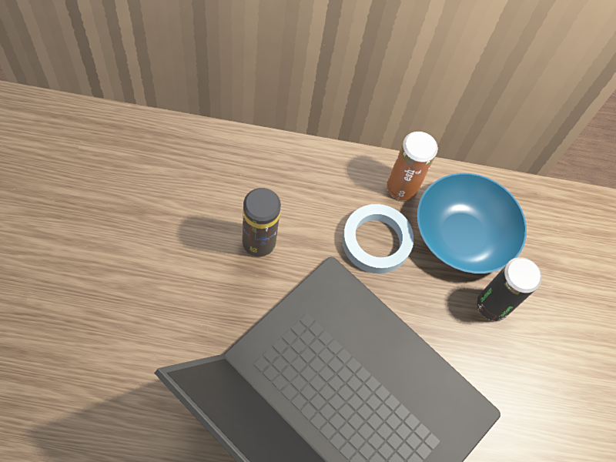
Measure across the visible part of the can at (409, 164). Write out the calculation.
Real span ~ 5.0 cm
Opposite edges: (397, 159), (426, 173)
Apparent span = sqrt((426 - 397)**2 + (173 - 159)**2) = 32 px
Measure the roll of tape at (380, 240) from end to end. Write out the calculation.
Real span ~ 10.8 cm
Opposite edges: (346, 223), (408, 254)
Apparent span = sqrt((408 - 346)**2 + (254 - 223)**2) = 69 px
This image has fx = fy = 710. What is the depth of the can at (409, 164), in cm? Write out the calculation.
Depth = focal length * real span / apparent span = 710 * 5.0 / 32 = 110.9 cm
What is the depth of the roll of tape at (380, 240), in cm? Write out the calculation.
Depth = focal length * real span / apparent span = 710 * 10.8 / 69 = 111.1 cm
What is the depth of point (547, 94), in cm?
153.3
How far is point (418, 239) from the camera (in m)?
1.144
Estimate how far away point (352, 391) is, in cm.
101.5
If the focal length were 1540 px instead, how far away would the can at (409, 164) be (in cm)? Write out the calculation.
Depth = focal length * real span / apparent span = 1540 * 5.0 / 32 = 240.6 cm
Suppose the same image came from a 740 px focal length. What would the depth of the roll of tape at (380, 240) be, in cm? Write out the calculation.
Depth = focal length * real span / apparent span = 740 * 10.8 / 69 = 115.8 cm
